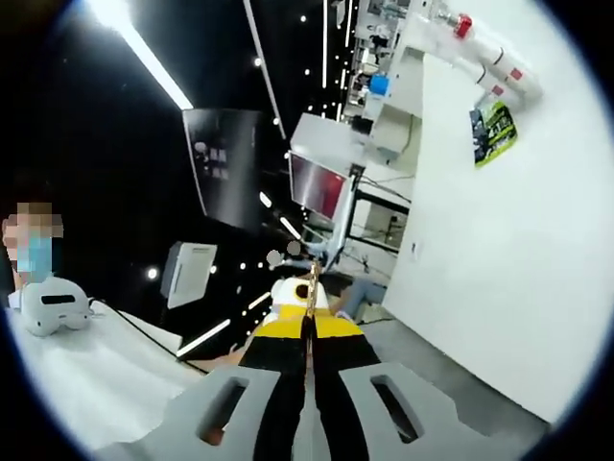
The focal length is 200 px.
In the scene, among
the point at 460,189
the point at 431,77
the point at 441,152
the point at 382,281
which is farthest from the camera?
the point at 382,281

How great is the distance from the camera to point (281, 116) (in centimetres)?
388.4

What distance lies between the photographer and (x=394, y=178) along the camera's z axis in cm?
196.0

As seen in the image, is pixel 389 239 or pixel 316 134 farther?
pixel 316 134

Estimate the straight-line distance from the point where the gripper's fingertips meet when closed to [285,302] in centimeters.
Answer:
15.7

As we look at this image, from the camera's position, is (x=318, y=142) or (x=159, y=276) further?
(x=318, y=142)

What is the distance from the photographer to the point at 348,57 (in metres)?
4.151

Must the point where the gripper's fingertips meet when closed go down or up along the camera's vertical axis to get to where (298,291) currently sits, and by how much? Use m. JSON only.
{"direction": "down", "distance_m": 0.039}

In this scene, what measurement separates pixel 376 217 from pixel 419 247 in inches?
73.55

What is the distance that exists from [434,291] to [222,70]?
298.9cm

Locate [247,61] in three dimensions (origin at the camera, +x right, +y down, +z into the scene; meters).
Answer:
(-0.905, -2.452, 2.179)

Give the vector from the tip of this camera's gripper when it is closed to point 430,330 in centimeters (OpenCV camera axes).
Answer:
(18.0, 10.9, 12.0)

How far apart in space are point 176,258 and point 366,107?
3677mm

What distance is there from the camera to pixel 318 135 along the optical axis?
14.373 ft

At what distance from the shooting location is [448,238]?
0.975ft

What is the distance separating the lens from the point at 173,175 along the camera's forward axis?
6.540ft

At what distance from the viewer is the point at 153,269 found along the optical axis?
6.777ft

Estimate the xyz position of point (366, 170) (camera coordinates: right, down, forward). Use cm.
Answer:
(60.5, -58.6, 200.1)

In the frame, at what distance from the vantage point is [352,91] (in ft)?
14.216

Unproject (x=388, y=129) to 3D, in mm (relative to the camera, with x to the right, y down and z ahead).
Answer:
(1429, -1761, 3169)

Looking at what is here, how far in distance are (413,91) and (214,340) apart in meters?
6.361

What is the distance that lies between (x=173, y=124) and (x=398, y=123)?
3.541m

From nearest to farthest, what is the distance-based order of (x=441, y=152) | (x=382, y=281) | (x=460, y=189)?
(x=460, y=189), (x=441, y=152), (x=382, y=281)

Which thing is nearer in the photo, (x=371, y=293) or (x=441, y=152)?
(x=441, y=152)

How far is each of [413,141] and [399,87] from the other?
3.635 ft

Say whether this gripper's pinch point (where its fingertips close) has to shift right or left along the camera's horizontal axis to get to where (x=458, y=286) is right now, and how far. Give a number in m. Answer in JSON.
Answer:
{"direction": "right", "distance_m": 0.204}

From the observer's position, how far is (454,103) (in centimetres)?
34.0
